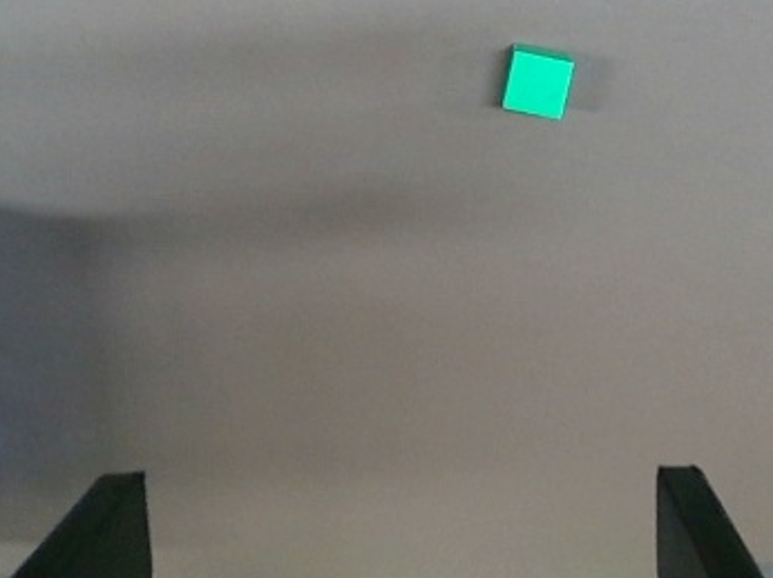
**Question:** Of the two upright gridlines in a rule-of-thirds overlay, which one, left or right, is closer to the green cube at 537,83?
**Answer:** Right

**Question:** If you ran np.flipud on the photo, which side would the green cube at 537,83 appear on, left or right?
**Answer:** Right

